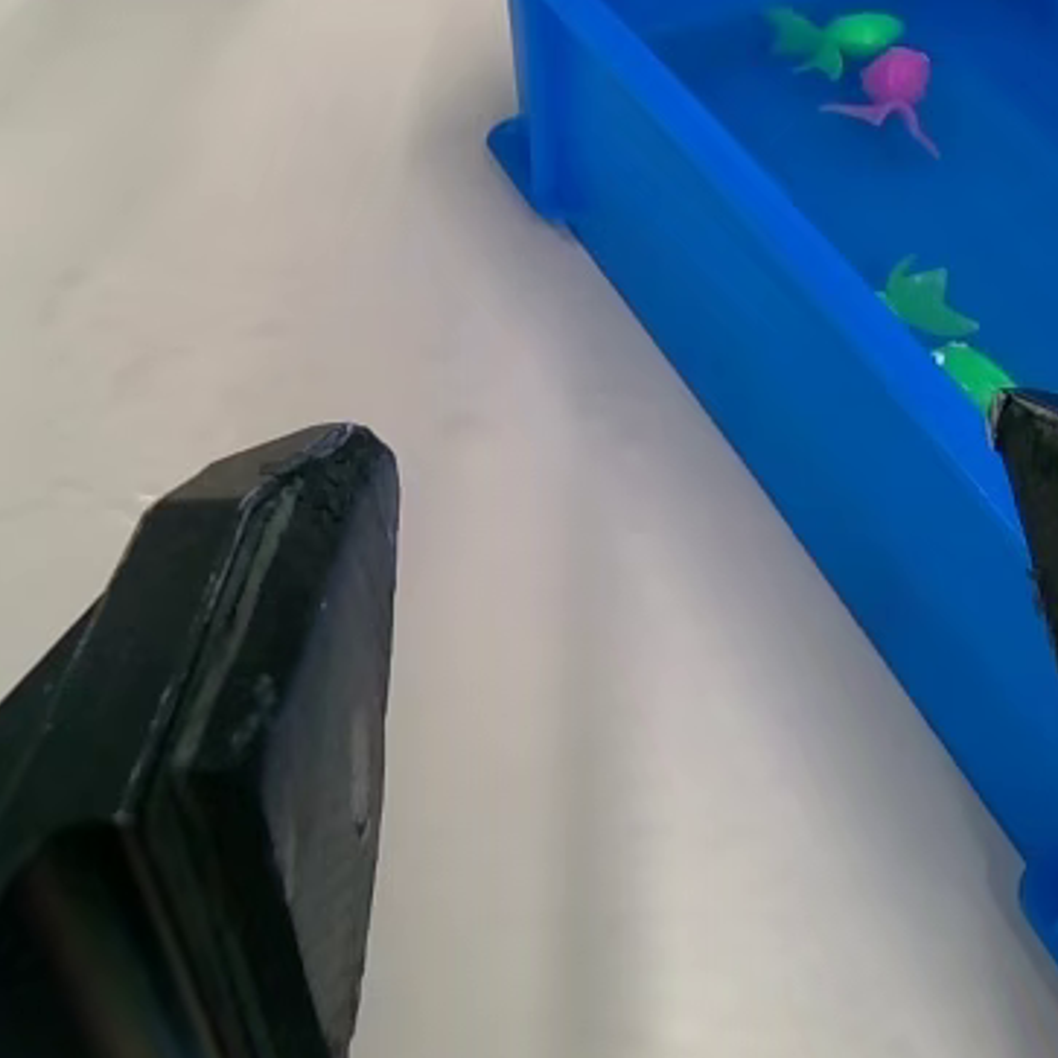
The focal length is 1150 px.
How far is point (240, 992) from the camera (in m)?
0.061
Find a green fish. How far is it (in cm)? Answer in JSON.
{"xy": [855, 36], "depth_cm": 35.5}
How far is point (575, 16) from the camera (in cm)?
25.5
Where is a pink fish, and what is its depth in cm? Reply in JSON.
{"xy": [893, 80], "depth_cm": 34.4}
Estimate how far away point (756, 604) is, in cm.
25.8
